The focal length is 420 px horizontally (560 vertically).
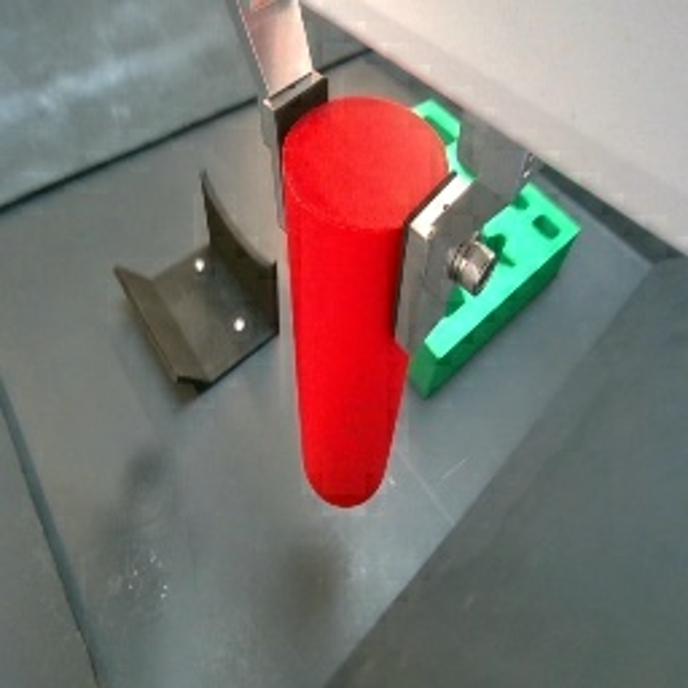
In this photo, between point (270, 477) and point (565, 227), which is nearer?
point (270, 477)

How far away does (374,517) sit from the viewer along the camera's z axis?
1.124 feet

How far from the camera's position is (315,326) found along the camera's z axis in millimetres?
145

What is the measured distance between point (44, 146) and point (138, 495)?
14.05 inches

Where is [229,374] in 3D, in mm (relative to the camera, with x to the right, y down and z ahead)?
(-100, 22, 395)

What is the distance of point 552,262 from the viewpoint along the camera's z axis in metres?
0.449

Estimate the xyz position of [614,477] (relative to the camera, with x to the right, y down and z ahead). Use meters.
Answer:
(0.194, 0.070, 0.290)

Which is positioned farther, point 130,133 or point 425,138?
point 130,133

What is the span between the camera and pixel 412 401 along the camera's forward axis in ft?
1.302

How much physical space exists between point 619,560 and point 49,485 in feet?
1.333

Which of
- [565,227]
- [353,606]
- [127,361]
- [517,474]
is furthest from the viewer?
[565,227]

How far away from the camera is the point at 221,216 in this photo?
408 millimetres

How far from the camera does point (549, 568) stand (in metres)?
0.262

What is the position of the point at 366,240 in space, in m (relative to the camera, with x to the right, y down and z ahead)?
(0.008, -0.021, 0.115)

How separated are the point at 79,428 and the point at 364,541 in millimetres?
253

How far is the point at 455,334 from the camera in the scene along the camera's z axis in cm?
37.2

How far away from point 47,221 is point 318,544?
408mm

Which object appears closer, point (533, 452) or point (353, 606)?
point (353, 606)

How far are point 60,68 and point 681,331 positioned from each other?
27.31 inches

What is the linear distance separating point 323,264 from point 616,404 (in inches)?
13.07

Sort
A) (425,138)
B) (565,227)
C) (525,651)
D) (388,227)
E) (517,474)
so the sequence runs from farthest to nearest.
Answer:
1. (565,227)
2. (517,474)
3. (525,651)
4. (425,138)
5. (388,227)

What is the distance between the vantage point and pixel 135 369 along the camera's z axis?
38.9 centimetres

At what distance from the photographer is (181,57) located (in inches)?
21.95
